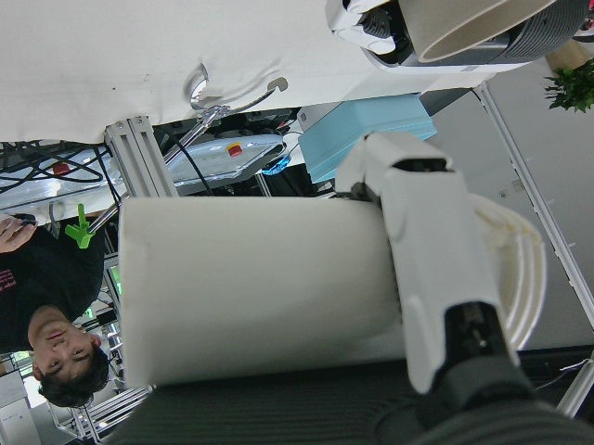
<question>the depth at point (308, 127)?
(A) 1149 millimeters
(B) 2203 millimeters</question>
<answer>A</answer>
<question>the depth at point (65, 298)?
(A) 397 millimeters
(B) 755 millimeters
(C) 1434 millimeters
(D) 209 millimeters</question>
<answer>C</answer>
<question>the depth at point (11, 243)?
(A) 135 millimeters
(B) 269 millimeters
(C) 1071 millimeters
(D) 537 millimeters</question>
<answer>C</answer>
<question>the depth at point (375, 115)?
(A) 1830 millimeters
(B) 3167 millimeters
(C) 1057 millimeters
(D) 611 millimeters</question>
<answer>C</answer>
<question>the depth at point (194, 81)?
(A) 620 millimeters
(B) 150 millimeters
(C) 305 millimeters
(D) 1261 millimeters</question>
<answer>A</answer>
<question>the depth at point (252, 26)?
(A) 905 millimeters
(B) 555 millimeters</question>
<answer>B</answer>
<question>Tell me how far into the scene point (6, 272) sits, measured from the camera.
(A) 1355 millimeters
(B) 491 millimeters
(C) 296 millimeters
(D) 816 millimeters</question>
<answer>A</answer>
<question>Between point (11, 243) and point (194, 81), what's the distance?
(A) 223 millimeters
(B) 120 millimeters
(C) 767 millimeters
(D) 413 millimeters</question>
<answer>C</answer>
